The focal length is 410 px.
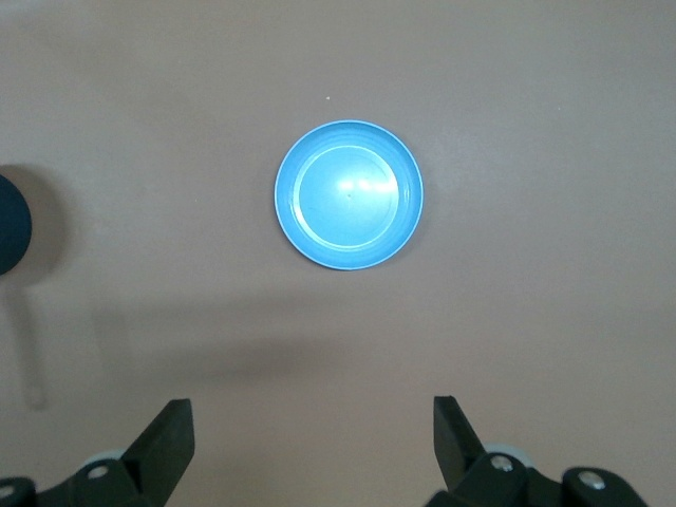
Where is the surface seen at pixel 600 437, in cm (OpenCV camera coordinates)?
(37.3, 26.2, 58.0)

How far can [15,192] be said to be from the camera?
1.831 feet

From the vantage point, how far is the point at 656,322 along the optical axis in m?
0.57

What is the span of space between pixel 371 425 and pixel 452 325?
184 millimetres

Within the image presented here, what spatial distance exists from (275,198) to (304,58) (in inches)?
7.70

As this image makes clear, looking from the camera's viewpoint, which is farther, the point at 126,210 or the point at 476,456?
the point at 126,210

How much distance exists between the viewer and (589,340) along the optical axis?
57.0 centimetres

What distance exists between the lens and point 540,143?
21.77 inches

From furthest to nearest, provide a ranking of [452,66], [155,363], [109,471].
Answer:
[155,363]
[452,66]
[109,471]

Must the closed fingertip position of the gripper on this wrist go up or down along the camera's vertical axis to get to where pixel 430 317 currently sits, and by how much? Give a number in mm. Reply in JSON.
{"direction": "down", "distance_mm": 27}

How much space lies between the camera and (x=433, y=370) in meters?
0.58

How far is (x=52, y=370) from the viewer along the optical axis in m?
0.59

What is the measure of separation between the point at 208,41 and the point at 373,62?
0.744 ft

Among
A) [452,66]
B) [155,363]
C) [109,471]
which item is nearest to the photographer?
[109,471]

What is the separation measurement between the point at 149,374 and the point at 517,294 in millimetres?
536

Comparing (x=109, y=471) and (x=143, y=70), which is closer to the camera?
(x=109, y=471)

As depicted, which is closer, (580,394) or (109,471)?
(109,471)

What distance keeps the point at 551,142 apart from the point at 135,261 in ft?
1.97

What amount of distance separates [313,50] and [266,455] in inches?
22.70

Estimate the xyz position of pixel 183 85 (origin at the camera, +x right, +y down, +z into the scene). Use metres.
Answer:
(-0.217, -0.234, 0.559)

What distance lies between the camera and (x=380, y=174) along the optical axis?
55.3 cm

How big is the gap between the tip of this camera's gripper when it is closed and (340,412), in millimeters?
453

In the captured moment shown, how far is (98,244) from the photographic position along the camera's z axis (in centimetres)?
57.7

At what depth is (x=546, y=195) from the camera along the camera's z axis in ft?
1.83

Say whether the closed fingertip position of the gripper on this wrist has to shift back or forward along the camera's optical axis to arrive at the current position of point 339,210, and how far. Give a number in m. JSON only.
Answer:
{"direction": "forward", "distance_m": 0.393}

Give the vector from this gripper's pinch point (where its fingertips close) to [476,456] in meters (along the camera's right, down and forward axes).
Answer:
(0.048, -0.004, -0.052)

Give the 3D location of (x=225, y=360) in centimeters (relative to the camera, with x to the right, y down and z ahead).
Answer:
(-16.5, 15.1, 58.4)
